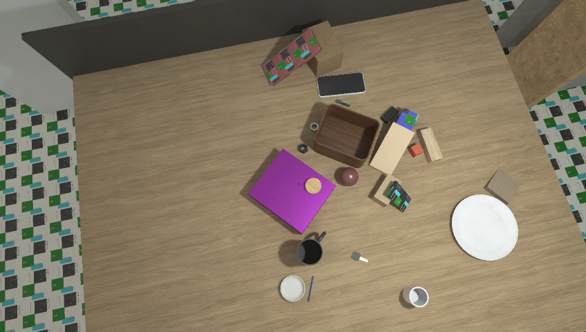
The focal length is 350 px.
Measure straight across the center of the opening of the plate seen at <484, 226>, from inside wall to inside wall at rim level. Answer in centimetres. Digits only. 18.1
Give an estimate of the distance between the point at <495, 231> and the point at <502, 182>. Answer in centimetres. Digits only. 14.6
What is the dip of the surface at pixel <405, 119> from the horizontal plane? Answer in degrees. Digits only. 0
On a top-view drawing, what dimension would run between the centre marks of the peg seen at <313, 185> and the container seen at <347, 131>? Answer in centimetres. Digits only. 18.2
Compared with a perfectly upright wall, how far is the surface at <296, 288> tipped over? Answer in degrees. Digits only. 90
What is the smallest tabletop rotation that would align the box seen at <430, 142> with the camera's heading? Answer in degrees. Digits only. 12
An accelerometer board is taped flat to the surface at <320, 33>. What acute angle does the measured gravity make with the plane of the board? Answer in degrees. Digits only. 90
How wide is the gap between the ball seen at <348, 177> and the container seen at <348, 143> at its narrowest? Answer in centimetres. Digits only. 1.3
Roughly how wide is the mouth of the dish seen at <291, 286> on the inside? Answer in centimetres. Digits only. 6.5
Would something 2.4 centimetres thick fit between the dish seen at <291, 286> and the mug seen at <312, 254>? yes
